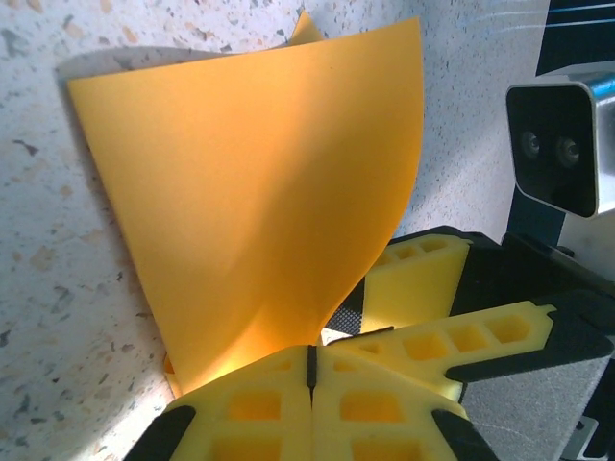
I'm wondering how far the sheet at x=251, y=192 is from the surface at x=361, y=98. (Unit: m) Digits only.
0.05
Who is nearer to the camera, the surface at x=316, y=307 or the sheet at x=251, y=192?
sheet at x=251, y=192
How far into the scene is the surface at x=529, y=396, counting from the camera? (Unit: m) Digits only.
0.09
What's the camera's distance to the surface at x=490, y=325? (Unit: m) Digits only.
0.10
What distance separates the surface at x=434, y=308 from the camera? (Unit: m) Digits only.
0.15
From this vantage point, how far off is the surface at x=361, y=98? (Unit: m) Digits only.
0.12
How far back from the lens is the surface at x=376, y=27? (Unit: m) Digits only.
0.14
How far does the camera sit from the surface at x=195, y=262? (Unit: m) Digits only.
0.09
